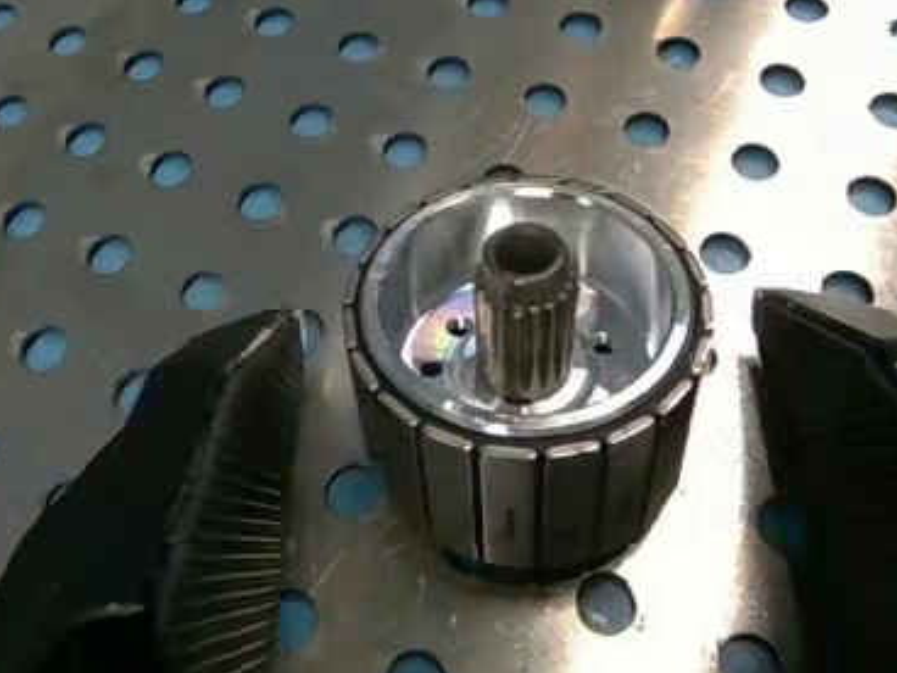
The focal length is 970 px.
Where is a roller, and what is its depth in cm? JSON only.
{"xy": [532, 366], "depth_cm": 8.9}
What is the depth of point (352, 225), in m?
0.130
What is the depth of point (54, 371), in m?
0.120
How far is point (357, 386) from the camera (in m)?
0.097
